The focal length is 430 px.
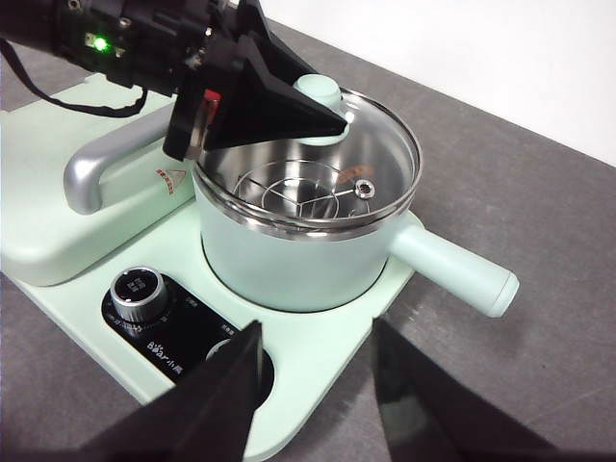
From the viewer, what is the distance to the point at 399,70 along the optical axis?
27.30 inches

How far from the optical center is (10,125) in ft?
1.18

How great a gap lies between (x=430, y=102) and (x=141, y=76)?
1.646ft

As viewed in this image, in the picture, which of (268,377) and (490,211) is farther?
(490,211)

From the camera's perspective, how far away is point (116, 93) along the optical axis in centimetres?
40.4

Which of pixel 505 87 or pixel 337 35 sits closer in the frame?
pixel 505 87

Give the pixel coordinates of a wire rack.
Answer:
(303, 197)

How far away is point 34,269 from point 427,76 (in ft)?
1.93

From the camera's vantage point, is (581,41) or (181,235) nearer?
(181,235)

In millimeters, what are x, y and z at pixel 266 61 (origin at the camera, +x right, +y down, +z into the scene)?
(-32, -109, 280)

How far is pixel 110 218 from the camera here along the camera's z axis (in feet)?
1.01

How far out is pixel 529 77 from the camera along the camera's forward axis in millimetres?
592

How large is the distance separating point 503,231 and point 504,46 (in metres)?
0.28

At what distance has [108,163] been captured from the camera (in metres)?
0.29

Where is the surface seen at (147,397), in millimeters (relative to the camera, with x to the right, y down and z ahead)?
(-100, 100, 260)

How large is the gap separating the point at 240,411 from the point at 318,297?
20.5 cm

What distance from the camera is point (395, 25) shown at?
65.8cm

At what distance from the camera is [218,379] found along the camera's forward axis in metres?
0.09
